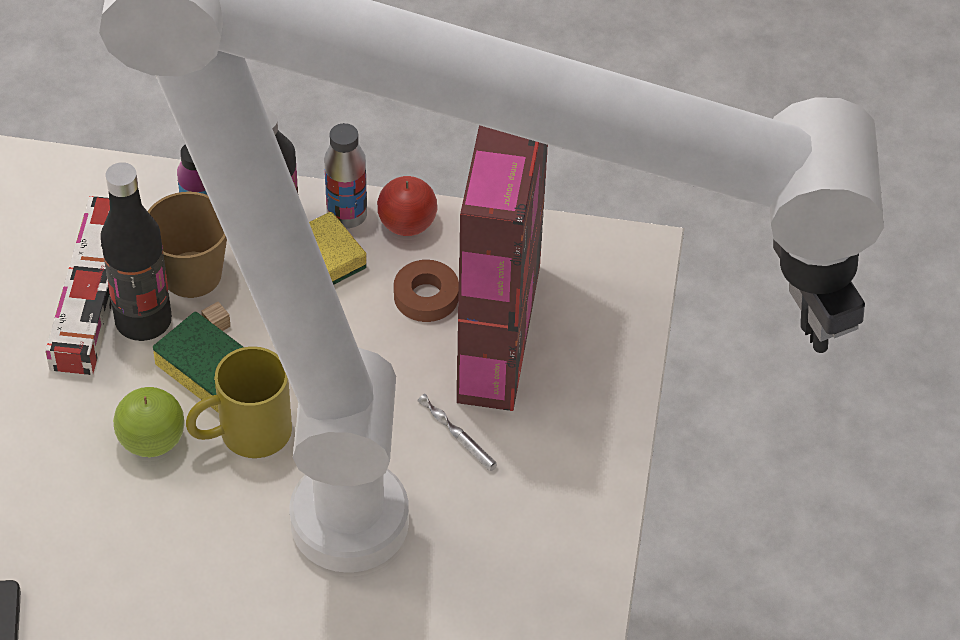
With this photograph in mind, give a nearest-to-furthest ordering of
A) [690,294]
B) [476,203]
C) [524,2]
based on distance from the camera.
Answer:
[476,203], [690,294], [524,2]

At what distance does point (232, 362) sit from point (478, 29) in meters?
1.516

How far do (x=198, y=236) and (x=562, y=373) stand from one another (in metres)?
0.418

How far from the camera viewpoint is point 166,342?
7.940 feet

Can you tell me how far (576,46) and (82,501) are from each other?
63.91 inches

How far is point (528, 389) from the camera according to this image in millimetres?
2432

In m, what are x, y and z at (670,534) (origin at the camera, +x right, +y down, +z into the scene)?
(0.258, 0.290, 3.187)

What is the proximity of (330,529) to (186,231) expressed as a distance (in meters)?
0.409

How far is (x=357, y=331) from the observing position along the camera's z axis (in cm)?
247.3

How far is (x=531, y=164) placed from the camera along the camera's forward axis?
2.216 meters

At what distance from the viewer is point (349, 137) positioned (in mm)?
2466

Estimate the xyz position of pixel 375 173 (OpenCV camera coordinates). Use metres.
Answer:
(-0.158, -0.222, 3.568)

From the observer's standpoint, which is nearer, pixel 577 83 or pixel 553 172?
pixel 577 83

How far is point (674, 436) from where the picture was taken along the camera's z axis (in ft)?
10.776

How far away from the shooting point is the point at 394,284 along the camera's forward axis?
8.163 ft

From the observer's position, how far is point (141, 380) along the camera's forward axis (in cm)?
242.9

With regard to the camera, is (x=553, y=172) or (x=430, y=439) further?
(x=553, y=172)
